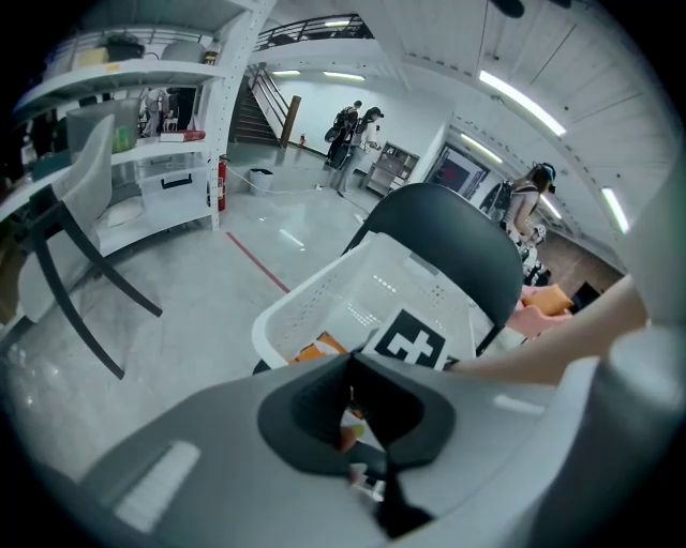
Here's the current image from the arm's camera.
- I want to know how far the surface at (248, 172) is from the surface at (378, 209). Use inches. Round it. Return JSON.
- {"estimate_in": 70}
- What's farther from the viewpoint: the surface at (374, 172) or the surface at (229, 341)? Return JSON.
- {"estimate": "surface at (374, 172)"}
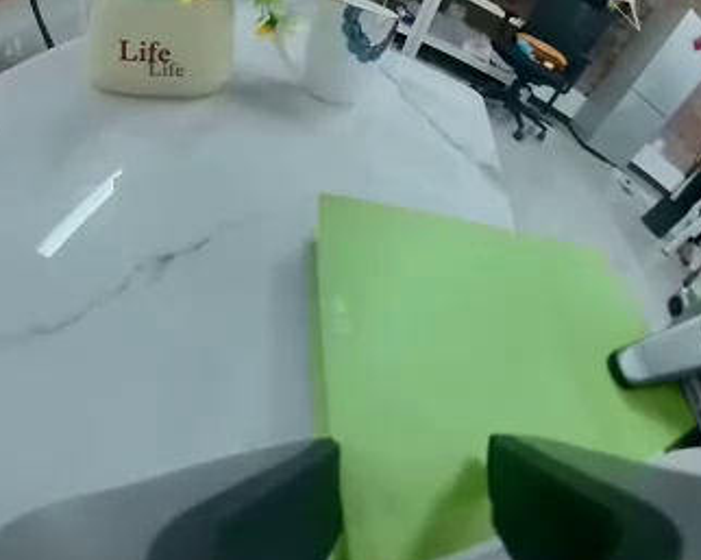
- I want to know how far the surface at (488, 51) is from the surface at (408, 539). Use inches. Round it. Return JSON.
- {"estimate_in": 116}
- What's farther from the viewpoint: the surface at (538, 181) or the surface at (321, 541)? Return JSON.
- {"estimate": "surface at (538, 181)"}
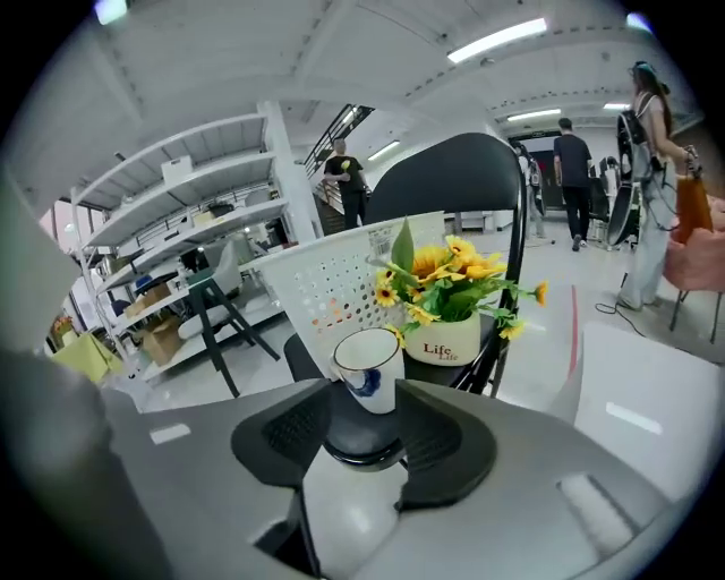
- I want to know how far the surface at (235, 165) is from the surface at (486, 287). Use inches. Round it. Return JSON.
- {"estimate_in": 67}
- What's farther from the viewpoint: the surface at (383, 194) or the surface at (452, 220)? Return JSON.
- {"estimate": "surface at (452, 220)"}
